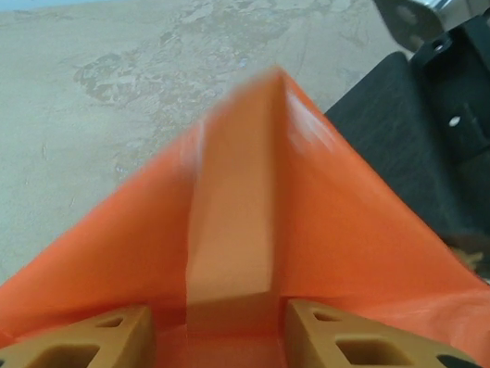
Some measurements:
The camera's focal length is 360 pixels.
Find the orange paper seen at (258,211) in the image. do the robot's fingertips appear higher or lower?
lower
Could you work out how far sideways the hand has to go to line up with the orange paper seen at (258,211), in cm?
right by 1.0 centimetres
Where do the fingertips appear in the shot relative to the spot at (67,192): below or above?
below
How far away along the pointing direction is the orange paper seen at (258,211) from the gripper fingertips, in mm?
about 7 millimetres
